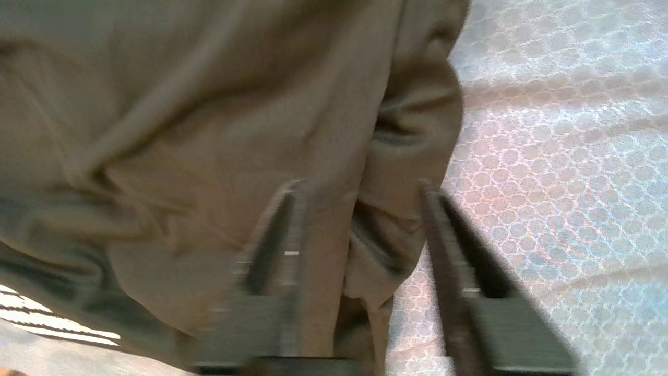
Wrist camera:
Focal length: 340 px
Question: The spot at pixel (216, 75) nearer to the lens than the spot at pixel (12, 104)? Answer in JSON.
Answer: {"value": true}

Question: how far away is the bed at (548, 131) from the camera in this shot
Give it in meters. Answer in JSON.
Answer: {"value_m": 0.16}

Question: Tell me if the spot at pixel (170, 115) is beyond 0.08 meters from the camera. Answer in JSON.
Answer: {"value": true}

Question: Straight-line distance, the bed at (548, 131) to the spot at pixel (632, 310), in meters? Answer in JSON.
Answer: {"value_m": 0.10}

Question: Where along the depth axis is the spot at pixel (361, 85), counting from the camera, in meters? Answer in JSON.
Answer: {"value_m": 0.15}

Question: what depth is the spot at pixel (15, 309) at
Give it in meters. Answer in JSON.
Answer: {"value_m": 0.25}

